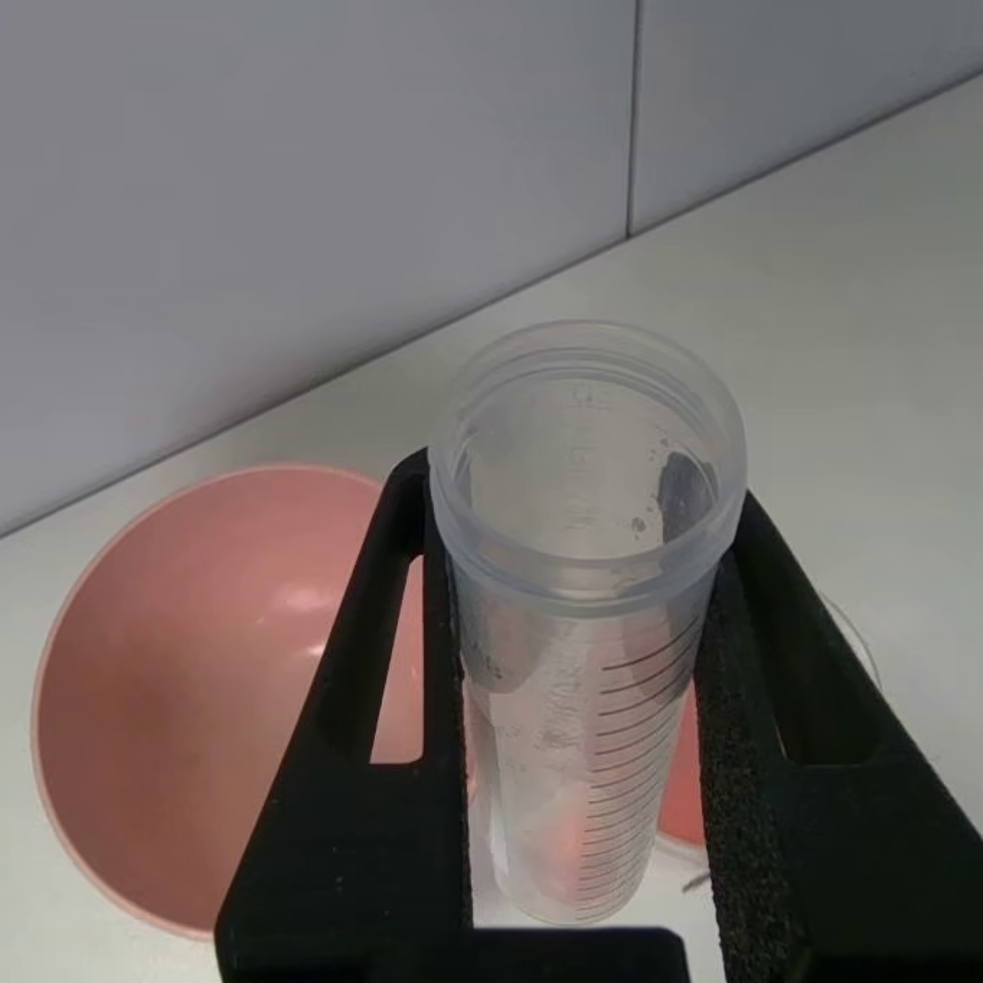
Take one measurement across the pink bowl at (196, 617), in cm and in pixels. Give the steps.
Real size ~ 13.6 cm
Edges: (92, 880), (256, 469)
Size in the image = sqrt((256 - 92)**2 + (880 - 469)**2) = 443 px
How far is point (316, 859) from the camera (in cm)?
7.0
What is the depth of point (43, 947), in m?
0.342
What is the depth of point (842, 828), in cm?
7.1
